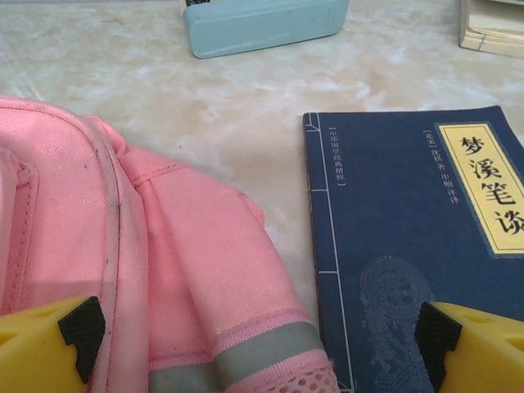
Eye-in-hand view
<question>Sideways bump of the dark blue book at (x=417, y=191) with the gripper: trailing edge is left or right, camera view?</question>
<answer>left</answer>
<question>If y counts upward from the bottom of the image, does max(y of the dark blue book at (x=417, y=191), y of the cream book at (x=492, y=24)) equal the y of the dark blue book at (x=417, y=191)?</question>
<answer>no</answer>
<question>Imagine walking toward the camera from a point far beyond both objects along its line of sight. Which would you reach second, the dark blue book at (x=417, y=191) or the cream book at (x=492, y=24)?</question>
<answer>the dark blue book</answer>
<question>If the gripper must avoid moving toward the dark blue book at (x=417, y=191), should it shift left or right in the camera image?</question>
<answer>left</answer>
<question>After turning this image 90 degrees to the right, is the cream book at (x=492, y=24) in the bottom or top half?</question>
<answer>bottom</answer>
